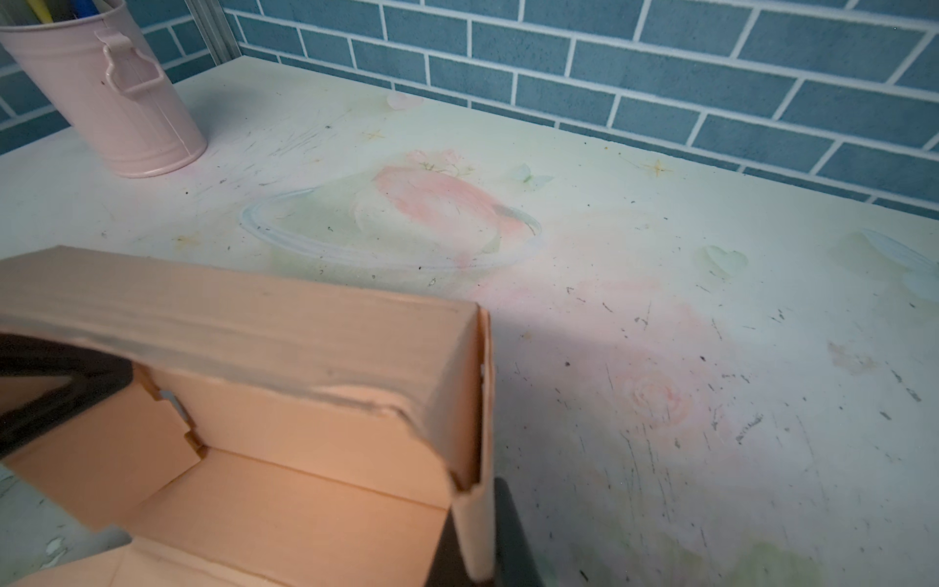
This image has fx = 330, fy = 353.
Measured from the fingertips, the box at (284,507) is 131 mm away.
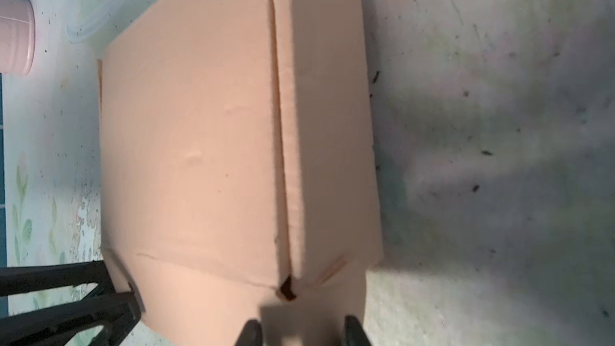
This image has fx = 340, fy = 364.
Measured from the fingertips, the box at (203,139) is 62 mm away.
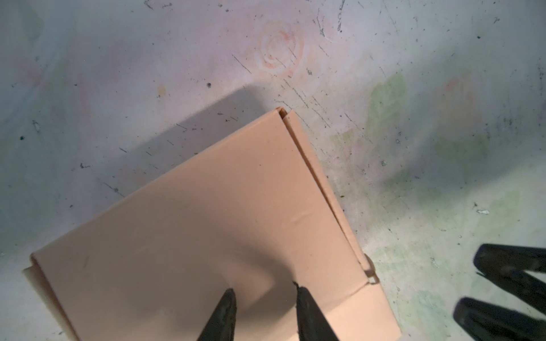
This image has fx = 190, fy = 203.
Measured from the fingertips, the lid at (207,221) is 44 mm away.
